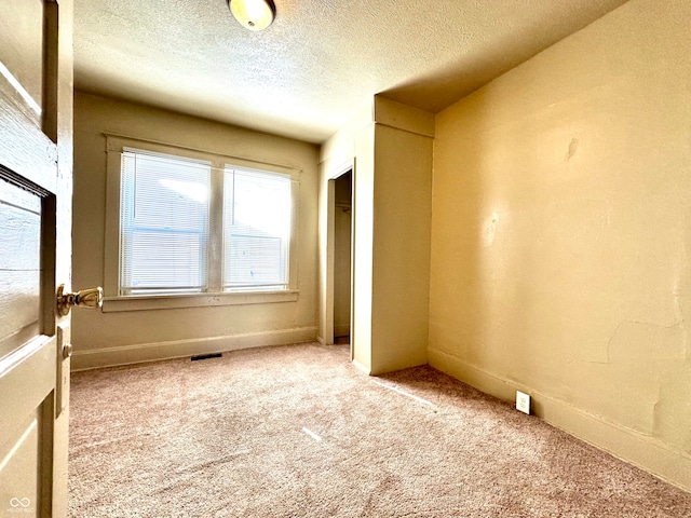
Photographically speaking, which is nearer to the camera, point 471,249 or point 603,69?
point 603,69

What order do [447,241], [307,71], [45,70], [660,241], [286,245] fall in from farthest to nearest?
1. [286,245]
2. [447,241]
3. [307,71]
4. [660,241]
5. [45,70]

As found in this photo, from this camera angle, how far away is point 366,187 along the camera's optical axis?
9.05 ft

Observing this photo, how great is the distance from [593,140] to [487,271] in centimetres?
108

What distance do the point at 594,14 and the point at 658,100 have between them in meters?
0.66

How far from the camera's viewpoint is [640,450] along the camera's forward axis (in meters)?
1.52

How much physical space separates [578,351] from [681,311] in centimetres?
53

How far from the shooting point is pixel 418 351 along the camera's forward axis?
288cm

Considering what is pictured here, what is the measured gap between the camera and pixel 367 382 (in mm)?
2520

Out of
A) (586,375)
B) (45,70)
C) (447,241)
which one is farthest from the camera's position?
(447,241)

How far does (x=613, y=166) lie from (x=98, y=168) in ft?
13.1

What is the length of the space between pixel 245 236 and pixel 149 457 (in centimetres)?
225

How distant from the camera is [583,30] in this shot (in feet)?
5.85

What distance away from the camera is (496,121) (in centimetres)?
232

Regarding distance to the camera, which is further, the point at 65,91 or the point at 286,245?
the point at 286,245

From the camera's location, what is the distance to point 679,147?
1433 mm

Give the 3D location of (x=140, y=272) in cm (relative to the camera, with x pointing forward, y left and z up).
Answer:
(288, 203, -13)

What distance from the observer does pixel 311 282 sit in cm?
379

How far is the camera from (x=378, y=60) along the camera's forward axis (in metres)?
2.16

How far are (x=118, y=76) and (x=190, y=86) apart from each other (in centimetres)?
55

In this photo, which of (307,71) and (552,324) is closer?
(552,324)

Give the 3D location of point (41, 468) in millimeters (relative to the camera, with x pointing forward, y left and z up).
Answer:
(606, 635, -439)

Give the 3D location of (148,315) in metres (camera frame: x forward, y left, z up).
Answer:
(2.94, 2.00, -0.57)
